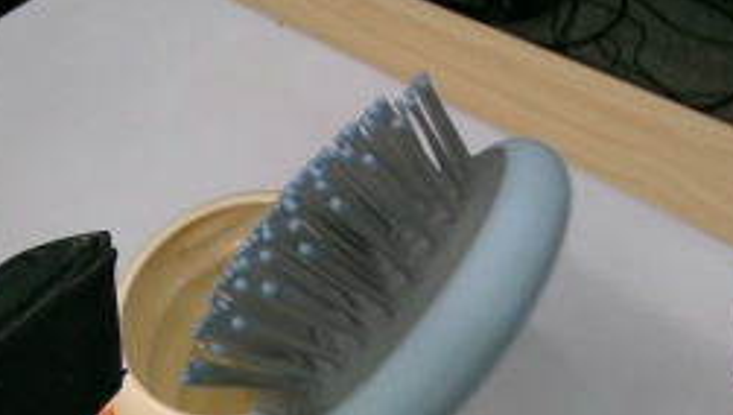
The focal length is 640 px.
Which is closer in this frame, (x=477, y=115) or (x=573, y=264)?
(x=573, y=264)

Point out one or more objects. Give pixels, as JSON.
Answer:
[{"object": "hairbrush", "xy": [404, 293]}]

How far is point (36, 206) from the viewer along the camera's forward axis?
0.373 m

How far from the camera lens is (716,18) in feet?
4.605

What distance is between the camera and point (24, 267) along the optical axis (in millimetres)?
75

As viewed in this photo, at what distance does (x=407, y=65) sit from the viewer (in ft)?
1.438

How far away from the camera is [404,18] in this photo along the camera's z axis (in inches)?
18.53

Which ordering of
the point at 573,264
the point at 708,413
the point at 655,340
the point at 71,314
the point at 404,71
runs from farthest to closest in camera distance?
1. the point at 404,71
2. the point at 573,264
3. the point at 655,340
4. the point at 708,413
5. the point at 71,314

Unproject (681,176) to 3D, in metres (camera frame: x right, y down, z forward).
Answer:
(0.177, -0.017, 0.355)

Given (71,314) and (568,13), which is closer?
(71,314)

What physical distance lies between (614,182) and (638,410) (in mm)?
140

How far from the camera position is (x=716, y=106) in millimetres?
1260

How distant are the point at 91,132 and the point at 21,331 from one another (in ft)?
1.225

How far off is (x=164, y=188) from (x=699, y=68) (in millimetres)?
1288

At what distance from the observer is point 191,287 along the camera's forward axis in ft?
0.767

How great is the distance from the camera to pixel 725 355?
0.271 meters

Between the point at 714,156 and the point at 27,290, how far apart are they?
0.376 meters

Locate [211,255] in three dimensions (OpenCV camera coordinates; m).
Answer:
(-0.058, 0.018, 0.236)
